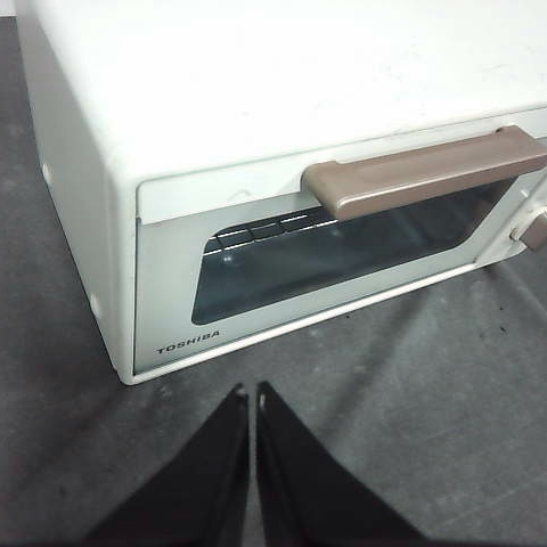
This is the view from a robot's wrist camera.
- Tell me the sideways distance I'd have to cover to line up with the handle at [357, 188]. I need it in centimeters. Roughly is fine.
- 4 centimeters right
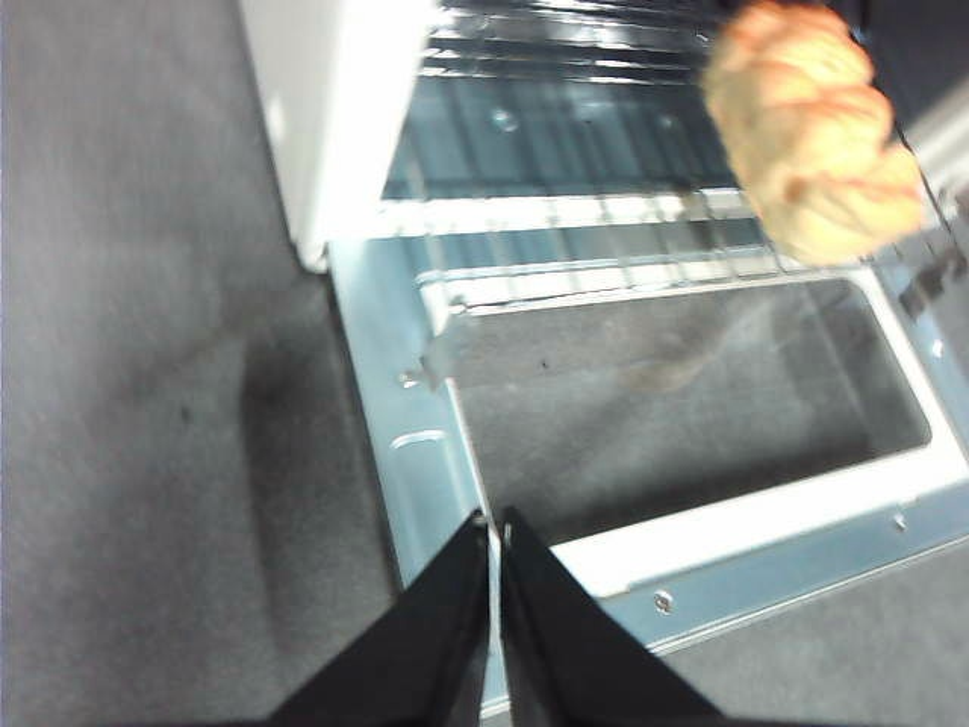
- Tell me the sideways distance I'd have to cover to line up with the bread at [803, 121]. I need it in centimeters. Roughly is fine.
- 11 centimeters right
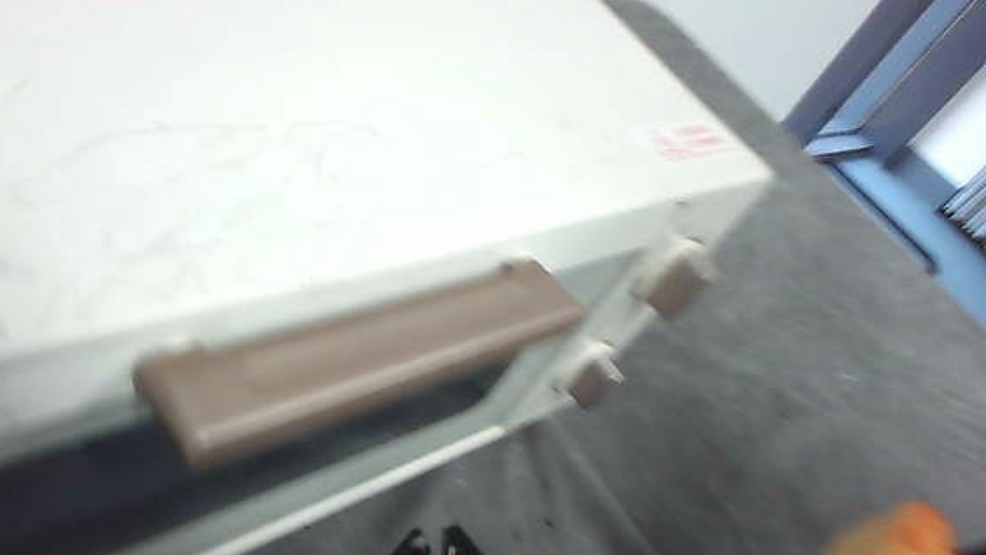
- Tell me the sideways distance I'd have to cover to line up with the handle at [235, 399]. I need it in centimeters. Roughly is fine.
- 5 centimeters left
